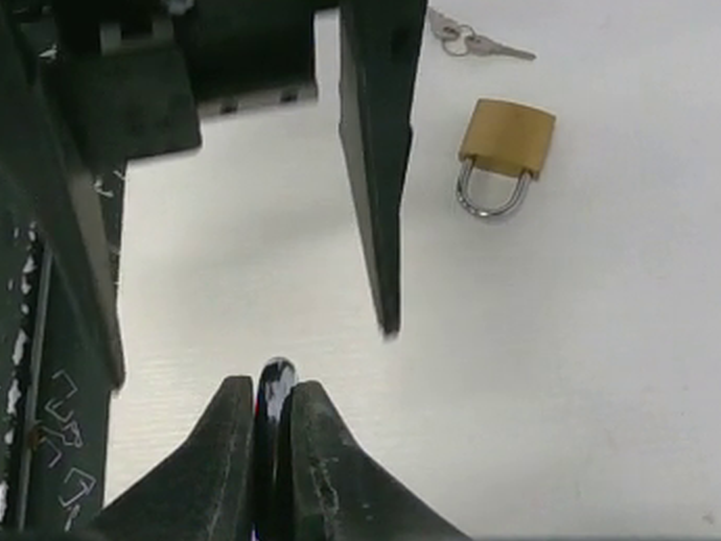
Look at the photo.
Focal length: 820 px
Report the depth value at the point at (74, 339).
Answer:
Estimated at 38.2 cm.
Could you estimate how far the point at (527, 107) is from the camera?
Answer:
The depth is 38.9 cm.
Would you say the point at (187, 454) is behind the point at (224, 134), depth-wise, from the camera's view?
Answer:
No
depth of the point at (425, 224)
Answer:
Close to 38.0 cm.
Please determine how far apart the point at (74, 339) and the point at (527, 107) are.
Answer:
approx 24.0 cm
Estimate how far from the lens the point at (477, 163) is.
Answer:
That's 38.6 cm.
Depth reading at the point at (592, 230)?
Answer:
Around 37.4 cm.
What's the distance between the point at (477, 163) and the point at (224, 134)?
Answer:
Around 12.6 cm, point to point.
